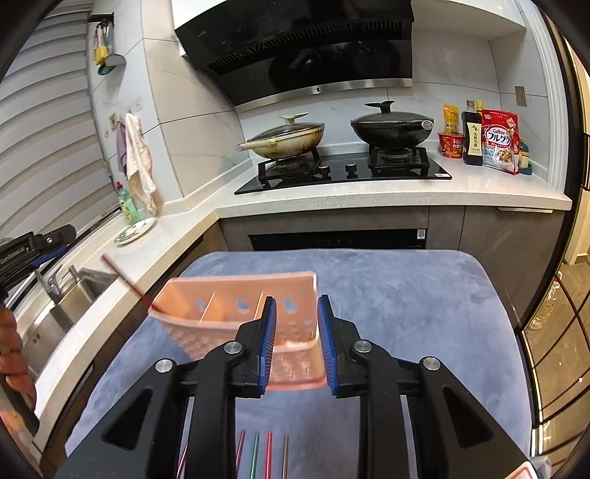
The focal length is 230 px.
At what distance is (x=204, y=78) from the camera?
78.4 cm

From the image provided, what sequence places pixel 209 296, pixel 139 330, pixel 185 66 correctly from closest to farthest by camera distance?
pixel 209 296, pixel 139 330, pixel 185 66

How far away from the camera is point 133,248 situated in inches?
24.81

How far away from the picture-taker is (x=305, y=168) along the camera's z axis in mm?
864

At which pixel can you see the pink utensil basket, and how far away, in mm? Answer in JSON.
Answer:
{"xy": [236, 313], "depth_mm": 268}

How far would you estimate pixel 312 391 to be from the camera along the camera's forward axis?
0.25 metres

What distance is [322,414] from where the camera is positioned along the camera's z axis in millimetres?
218

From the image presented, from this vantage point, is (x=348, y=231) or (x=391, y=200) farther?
(x=348, y=231)

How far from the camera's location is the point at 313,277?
0.22m

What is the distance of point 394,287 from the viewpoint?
1.206 ft

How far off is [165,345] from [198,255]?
36.3cm

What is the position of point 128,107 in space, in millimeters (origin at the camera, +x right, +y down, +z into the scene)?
(-665, -555, 586)

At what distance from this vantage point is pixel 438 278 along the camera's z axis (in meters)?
0.36

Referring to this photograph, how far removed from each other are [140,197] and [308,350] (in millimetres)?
918

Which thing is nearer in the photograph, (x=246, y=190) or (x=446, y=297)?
(x=446, y=297)

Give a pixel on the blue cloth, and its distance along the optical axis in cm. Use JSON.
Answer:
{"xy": [406, 295], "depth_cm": 34.7}

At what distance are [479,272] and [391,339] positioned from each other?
9.42 inches

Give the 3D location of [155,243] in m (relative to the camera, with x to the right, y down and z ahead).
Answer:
(-0.429, -0.012, 0.604)

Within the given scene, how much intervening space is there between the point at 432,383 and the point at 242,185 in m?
0.90
